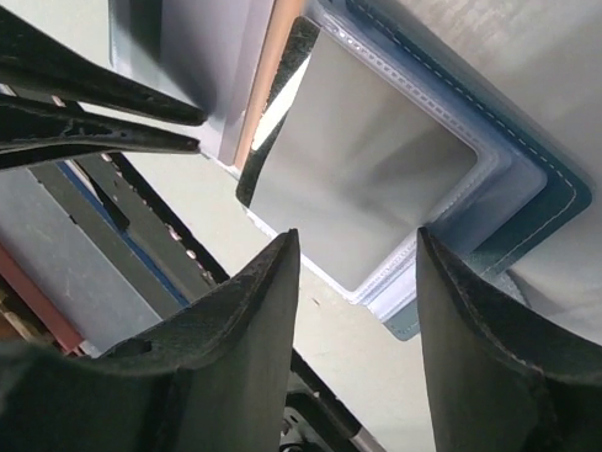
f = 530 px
**Question:** Is the card holder at pixel (374, 145) on the gripper's line, within 0.51 inches?
**Answer:** No

